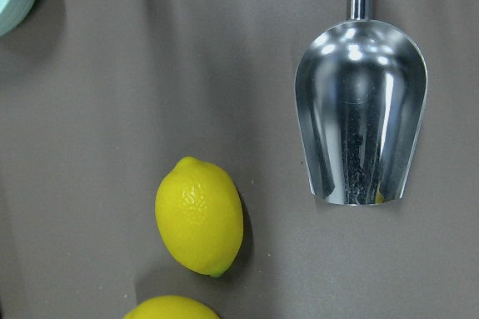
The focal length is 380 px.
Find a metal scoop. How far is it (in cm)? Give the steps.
Position in the image: (361, 75)
Edge pixels: (301, 62), (423, 62)
Apparent size = 423 - 301 = 122 px
Real size ~ 8.9 cm
Depth = focal length * real size / apparent size = 380 * 8.9 / 122 = 27.7 cm
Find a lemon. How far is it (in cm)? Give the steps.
Position in the image: (198, 210)
Edge pixels: (183, 265), (216, 166)
Apparent size = sqrt((216 - 183)**2 + (265 - 166)**2) = 104 px
Real size ~ 7.6 cm
Depth = focal length * real size / apparent size = 380 * 7.6 / 104 = 27.8 cm
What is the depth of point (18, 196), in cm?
35.8
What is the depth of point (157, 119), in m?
0.34
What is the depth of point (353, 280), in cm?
32.4
